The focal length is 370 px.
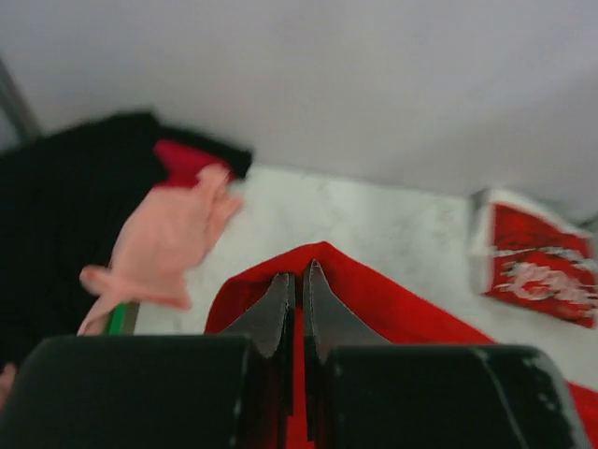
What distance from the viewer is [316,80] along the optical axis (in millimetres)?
533

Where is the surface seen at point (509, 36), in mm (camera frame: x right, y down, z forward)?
(266, -245, 468)

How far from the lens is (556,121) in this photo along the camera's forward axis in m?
0.60

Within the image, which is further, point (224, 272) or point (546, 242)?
point (546, 242)

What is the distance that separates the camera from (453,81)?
1.742ft

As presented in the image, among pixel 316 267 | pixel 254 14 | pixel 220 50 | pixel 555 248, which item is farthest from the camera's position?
pixel 555 248

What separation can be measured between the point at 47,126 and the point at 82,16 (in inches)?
10.07

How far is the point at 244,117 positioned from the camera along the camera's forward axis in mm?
601

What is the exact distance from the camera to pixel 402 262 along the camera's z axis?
2.316 feet

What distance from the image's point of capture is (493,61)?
1.641 ft

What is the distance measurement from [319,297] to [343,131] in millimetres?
559

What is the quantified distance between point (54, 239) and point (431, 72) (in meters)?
0.58

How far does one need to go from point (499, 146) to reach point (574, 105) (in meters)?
0.12

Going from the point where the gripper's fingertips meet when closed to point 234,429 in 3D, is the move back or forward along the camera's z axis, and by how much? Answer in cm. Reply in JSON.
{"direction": "back", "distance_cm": 11.5}

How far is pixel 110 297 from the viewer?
1.552 ft

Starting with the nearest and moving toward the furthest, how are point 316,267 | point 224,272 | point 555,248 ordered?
point 316,267 → point 224,272 → point 555,248

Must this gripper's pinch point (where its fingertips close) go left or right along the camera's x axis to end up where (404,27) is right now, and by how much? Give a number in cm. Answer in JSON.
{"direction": "right", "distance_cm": 12.8}

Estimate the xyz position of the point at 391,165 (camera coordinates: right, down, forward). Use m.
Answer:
(0.169, -0.117, 0.705)

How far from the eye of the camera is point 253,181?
0.70 meters

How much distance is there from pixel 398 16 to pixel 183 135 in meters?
0.38

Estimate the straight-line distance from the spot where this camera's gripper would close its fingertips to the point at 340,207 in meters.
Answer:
0.59

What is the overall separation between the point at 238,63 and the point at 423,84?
27.0 cm

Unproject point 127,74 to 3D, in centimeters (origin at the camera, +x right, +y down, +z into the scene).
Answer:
(-25.6, -21.9, 52.5)

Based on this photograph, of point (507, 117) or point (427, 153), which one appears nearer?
point (507, 117)

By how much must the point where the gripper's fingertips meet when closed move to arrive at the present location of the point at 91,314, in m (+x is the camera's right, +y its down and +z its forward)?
(-0.274, 0.096, 0.320)

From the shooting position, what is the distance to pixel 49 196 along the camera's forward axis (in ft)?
1.72
